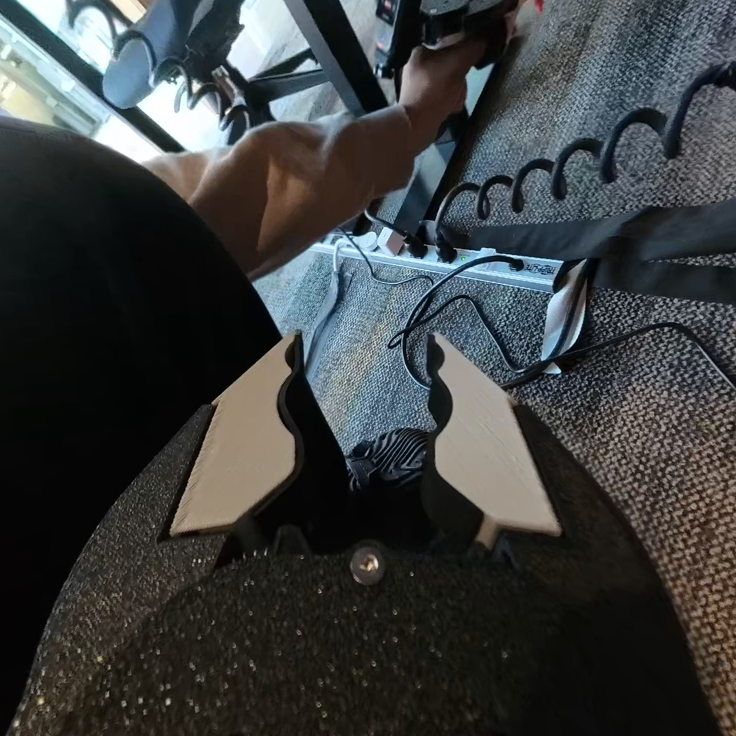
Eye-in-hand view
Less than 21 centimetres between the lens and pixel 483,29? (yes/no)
no
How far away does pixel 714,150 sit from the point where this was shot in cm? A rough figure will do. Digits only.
42
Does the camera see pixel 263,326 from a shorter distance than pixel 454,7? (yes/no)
yes
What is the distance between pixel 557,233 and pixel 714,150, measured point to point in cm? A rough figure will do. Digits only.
20
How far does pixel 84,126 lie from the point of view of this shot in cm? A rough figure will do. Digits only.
189
